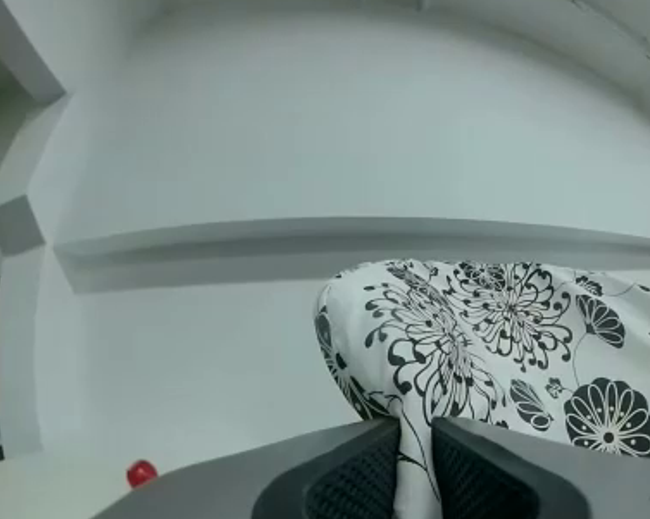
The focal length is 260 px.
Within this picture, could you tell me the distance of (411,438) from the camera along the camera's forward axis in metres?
0.085

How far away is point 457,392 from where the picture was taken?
9.6 cm

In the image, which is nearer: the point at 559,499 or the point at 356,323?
the point at 559,499

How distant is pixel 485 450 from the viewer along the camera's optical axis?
0.057 metres

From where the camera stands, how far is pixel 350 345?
11.5 cm

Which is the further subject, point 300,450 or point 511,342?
point 511,342

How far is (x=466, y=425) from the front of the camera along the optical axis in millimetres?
77

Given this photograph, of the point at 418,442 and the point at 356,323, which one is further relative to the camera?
the point at 356,323

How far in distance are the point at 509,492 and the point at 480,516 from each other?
22mm

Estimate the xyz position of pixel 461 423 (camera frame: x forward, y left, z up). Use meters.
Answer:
(0.078, -0.049, -0.064)

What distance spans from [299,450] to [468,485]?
5.8cm

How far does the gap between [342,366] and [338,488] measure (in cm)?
5.8

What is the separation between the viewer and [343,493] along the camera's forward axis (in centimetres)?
6.1

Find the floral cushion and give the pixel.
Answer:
[535,349]

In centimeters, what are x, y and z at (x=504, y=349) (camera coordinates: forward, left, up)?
(12.3, -10.4, -5.4)

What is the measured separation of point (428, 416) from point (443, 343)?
0.033 meters

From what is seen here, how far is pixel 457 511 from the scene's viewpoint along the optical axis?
0.198 ft

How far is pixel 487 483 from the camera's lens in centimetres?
4.9
